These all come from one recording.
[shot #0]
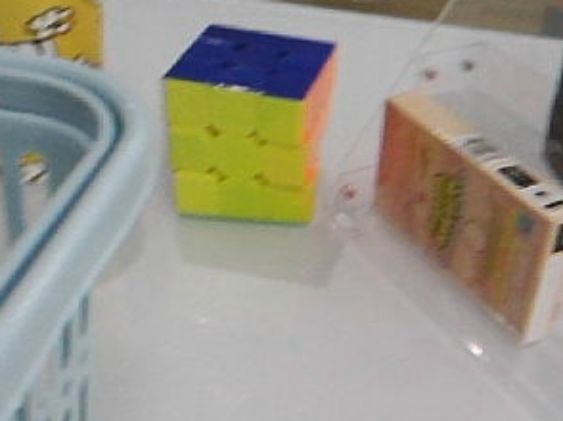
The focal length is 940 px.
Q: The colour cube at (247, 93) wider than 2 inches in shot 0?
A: yes
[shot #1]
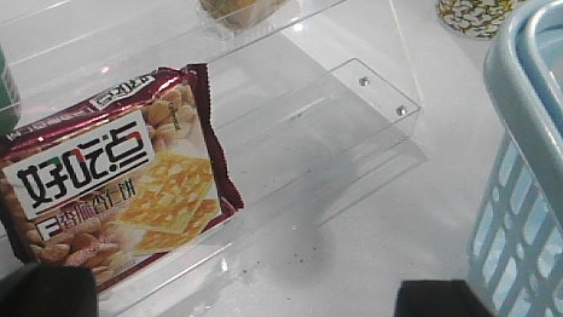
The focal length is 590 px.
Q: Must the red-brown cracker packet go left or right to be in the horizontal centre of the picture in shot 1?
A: right
